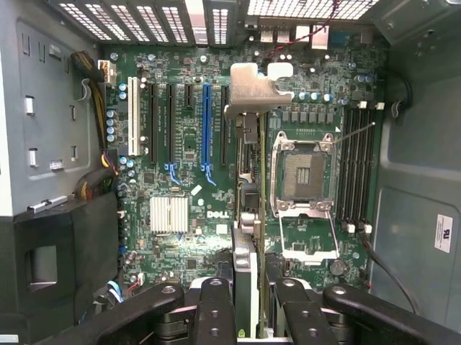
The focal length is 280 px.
Q: will need to grip the CPU socket, how wide is it
A: Approx. 7.7 cm
Q: Camera distance of the motherboard?
A: Approx. 32.5 cm
Q: Depth reading at the CPU socket?
A: Approx. 33.4 cm
